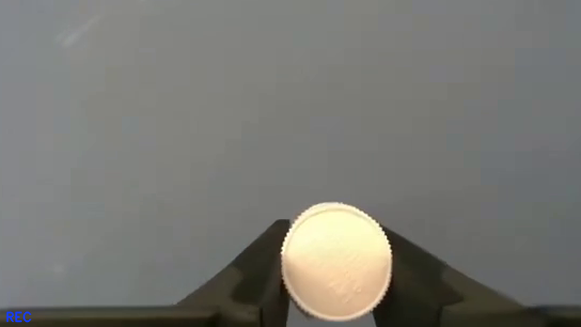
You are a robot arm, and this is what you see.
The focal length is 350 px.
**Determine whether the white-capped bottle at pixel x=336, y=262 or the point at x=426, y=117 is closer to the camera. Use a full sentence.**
Between the white-capped bottle at pixel x=336, y=262 and the point at x=426, y=117, the one more in the foreground is the white-capped bottle at pixel x=336, y=262.

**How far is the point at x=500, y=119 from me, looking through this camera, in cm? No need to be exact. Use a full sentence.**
Along the camera's viewing axis, the point at x=500, y=119 is 16 cm out.

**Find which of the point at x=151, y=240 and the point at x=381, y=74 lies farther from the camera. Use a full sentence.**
Seen from the camera, of the point at x=151, y=240 and the point at x=381, y=74 the further one is the point at x=381, y=74.

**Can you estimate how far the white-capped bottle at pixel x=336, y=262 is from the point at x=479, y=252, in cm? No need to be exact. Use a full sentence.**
Between the point at x=479, y=252 and the white-capped bottle at pixel x=336, y=262, the distance is 10 cm.

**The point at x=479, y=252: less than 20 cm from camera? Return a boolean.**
True

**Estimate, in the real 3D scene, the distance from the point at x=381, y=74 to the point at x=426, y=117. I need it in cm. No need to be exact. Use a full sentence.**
The real-world distance between the point at x=381, y=74 and the point at x=426, y=117 is approximately 3 cm.

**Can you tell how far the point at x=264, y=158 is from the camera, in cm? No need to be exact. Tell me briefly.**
The camera depth at the point at x=264, y=158 is 14 cm.

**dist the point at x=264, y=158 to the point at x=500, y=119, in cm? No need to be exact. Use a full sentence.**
Between the point at x=264, y=158 and the point at x=500, y=119, the distance is 11 cm.

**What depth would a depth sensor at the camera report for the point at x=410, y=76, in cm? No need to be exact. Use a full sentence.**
The image puts the point at x=410, y=76 at a depth of 16 cm.

